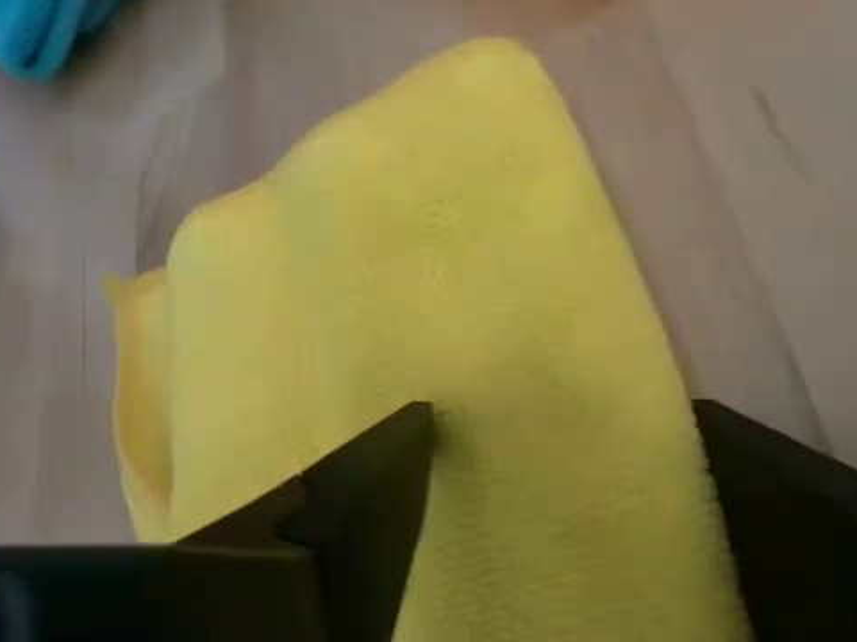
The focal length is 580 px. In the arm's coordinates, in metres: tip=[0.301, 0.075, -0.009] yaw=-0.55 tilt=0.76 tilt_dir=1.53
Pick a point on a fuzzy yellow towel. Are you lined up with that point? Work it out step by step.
Fuzzy yellow towel: pixel (482, 268)
Going straight down, the gripper lands at: (573, 422)
Offset right in the image: about -0.018 m
Offset up in the image: about 0.033 m
Image right, in the arm's axes = (cos(yaw), sin(yaw)) = (cos(-0.55), sin(-0.55)) = (0.853, -0.523)
Image up, in the arm's axes = (-sin(yaw), cos(yaw)) = (0.523, 0.853)
Move = offset right * image right + offset up * image up = -0.018 * (0.853, -0.523) + 0.033 * (0.523, 0.853) = (0.002, 0.038) m
Goal = tip + move = (0.301, 0.075) + (0.002, 0.038) = (0.303, 0.113) m
Distance to move = sqrt(0.002^2 + 0.038^2) = 0.038 m
Lined up (within 0.02 m)? 0.038 >= 0.02, so no
